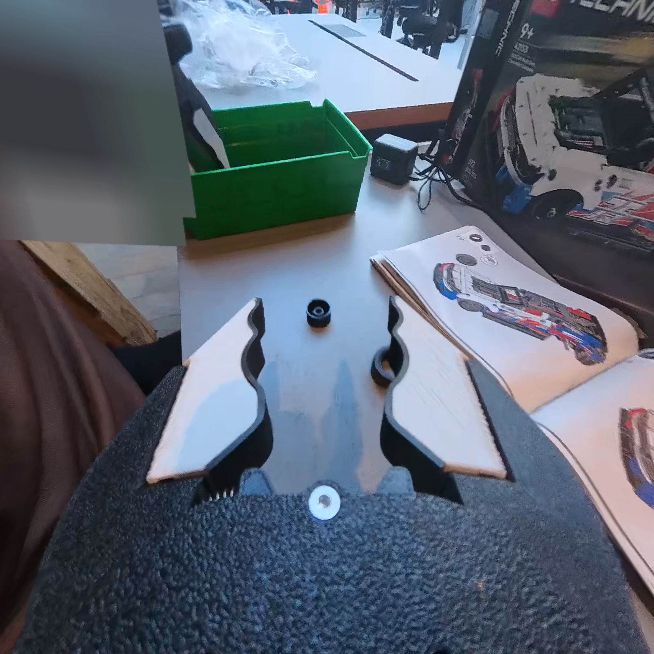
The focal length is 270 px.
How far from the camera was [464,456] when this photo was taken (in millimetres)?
64

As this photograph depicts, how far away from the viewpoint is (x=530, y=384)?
263 millimetres

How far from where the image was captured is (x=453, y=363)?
9.2 centimetres

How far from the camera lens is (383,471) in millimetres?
246

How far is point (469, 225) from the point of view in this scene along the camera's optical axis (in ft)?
1.48

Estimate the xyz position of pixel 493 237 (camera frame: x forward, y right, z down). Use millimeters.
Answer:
(434, 264, -142)

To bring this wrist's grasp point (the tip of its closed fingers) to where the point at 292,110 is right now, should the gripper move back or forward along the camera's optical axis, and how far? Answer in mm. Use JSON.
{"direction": "forward", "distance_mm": 336}

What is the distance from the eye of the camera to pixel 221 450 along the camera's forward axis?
0.212 ft

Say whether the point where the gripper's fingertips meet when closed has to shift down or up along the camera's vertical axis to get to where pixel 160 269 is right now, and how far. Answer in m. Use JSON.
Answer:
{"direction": "up", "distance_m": 0.270}

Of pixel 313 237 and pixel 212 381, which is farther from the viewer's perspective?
pixel 313 237

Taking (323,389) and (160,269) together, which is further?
(160,269)

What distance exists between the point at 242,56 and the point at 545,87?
56.8cm

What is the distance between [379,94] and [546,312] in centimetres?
58.6

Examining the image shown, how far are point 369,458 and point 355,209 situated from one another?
1.266ft

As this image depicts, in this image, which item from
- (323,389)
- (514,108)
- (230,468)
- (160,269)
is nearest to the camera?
(230,468)

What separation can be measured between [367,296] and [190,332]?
225mm

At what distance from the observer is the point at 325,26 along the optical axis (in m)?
1.07

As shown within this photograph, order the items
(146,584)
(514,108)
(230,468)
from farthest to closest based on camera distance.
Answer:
(514,108) > (230,468) > (146,584)

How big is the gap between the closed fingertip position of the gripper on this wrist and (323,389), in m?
0.16

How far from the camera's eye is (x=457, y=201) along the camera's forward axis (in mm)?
494

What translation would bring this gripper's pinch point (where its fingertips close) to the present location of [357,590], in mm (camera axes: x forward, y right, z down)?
(-111, 5, 54)

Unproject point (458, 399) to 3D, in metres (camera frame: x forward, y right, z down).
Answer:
(0.079, 0.038, 0.021)

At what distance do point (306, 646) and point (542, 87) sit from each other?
0.53m

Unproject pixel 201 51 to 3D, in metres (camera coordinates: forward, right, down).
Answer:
(0.564, -0.259, -0.566)

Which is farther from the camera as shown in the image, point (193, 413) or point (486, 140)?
point (486, 140)

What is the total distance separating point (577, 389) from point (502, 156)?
35.2 cm

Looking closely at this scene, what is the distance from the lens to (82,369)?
0.909 ft
